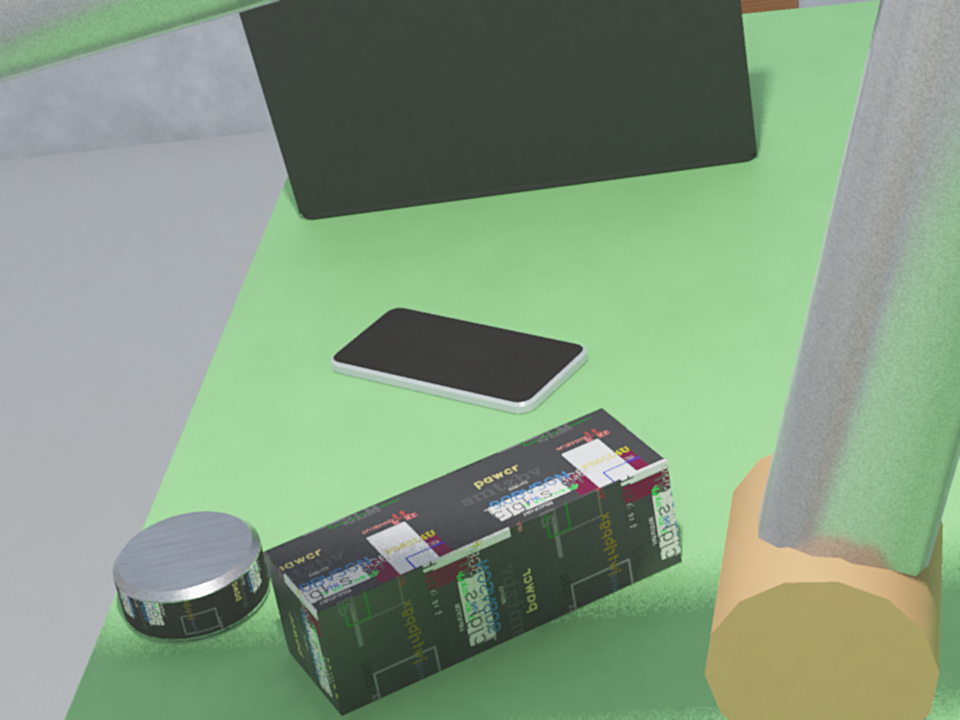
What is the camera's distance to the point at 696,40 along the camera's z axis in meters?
1.654

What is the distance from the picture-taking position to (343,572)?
49.43 inches

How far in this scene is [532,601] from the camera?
1293mm

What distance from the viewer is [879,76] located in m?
0.825

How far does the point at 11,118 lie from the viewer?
399.3 centimetres

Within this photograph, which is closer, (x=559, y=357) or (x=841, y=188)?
(x=841, y=188)

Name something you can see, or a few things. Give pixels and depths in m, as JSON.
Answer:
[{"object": "laptop", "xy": [496, 95], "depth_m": 1.687}, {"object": "phone", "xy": [460, 359], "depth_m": 1.546}]

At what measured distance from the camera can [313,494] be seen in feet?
4.767

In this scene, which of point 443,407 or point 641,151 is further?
point 641,151

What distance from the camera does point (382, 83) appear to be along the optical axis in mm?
1677

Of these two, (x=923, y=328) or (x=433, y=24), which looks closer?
(x=923, y=328)

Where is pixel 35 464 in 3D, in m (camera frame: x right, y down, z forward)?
(-0.584, 0.137, 3.168)

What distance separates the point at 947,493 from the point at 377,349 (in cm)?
70.2

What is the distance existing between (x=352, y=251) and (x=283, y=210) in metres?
0.099

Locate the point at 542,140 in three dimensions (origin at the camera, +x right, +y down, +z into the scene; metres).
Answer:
(0.045, -0.156, 1.718)

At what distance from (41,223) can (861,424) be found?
119.86 inches

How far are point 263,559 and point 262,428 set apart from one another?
18.1cm

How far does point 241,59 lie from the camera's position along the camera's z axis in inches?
153.54
